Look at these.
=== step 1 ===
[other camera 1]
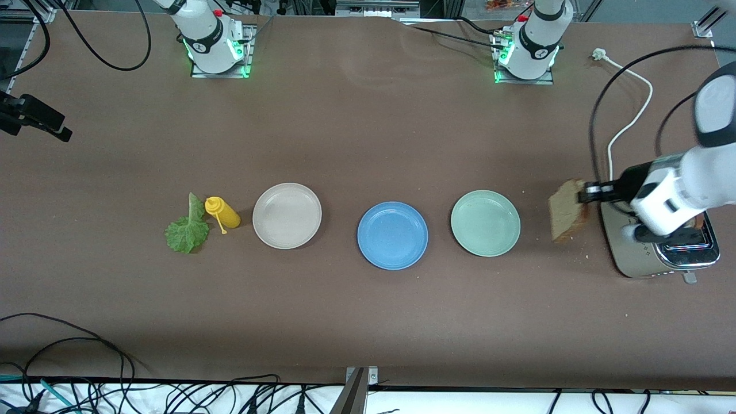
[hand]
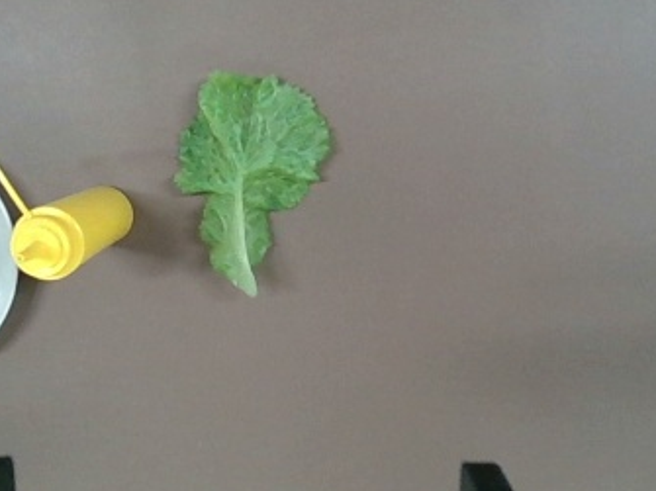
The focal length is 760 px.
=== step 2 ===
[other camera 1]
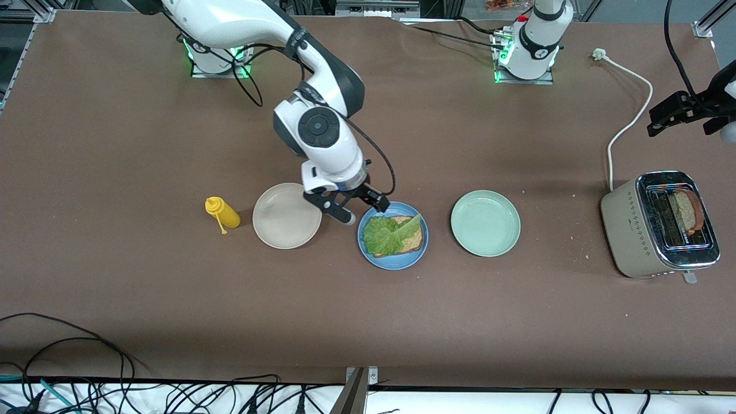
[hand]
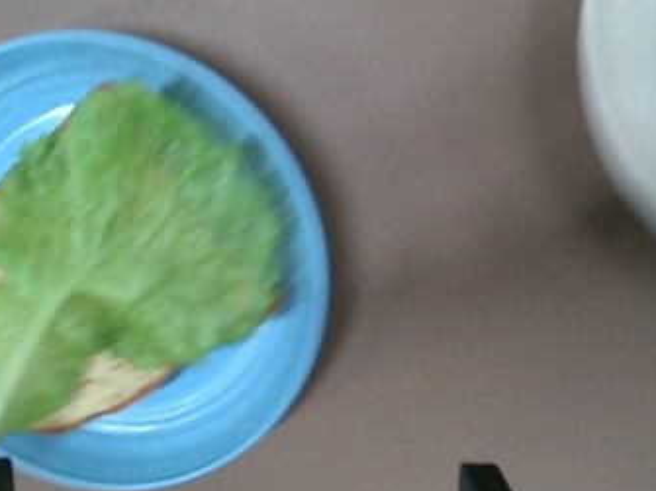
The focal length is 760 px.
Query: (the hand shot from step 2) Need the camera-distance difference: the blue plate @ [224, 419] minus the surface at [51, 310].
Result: ~4.5 cm.
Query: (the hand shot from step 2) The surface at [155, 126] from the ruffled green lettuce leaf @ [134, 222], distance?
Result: ~3.6 cm.
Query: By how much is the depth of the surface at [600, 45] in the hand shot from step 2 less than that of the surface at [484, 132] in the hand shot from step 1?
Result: 33.9 cm.
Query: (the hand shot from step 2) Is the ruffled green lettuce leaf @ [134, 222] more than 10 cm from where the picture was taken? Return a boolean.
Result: True
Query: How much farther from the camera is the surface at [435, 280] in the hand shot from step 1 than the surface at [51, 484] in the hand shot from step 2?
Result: 25.5 cm.
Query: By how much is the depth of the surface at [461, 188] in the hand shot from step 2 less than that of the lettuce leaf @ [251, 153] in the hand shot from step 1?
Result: 28.3 cm.
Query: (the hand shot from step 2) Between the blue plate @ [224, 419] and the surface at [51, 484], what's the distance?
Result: ~10.8 cm.
